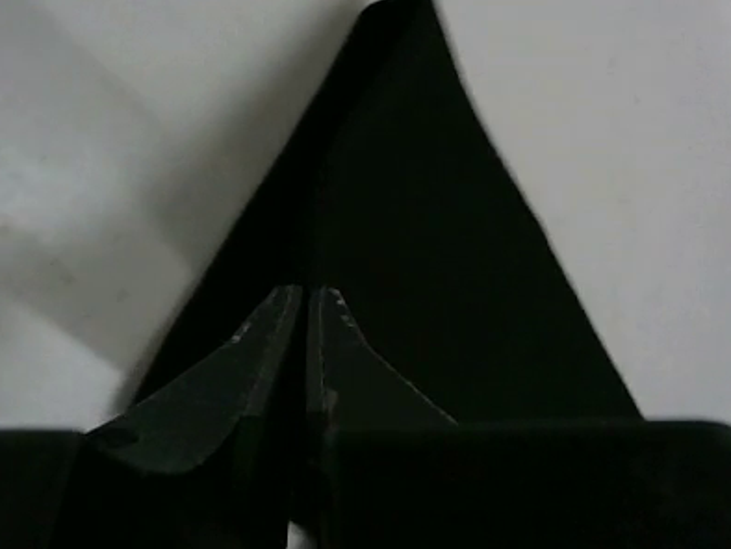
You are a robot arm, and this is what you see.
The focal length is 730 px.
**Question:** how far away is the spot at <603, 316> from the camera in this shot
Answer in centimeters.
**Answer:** 42.6

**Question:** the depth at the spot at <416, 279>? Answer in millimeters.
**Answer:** 270

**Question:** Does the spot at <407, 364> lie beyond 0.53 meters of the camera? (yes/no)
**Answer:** no

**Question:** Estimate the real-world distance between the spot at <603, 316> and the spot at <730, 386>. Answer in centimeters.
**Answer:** 31.4

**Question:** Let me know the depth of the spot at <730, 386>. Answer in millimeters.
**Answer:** 667

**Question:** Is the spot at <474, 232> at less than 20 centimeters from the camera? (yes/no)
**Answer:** no

